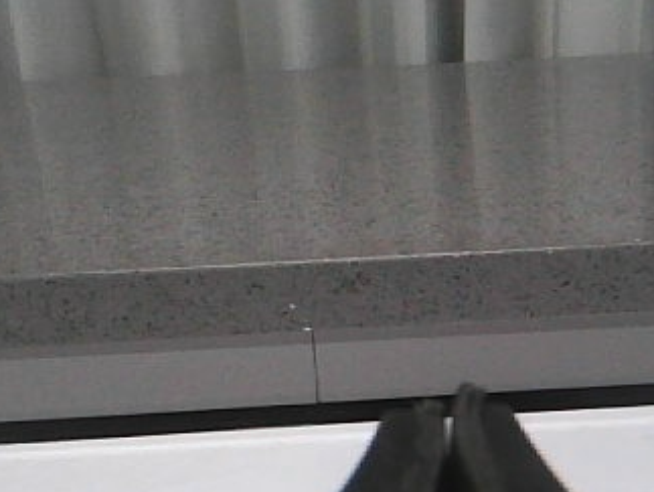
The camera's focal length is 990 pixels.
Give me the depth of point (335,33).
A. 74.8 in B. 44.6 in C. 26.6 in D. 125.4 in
B
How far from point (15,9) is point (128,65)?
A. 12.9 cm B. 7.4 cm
A
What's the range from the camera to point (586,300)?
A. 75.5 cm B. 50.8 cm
B
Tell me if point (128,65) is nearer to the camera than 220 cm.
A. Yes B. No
A
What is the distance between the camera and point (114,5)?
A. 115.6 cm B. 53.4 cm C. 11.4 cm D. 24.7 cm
A
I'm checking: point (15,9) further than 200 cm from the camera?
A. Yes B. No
B
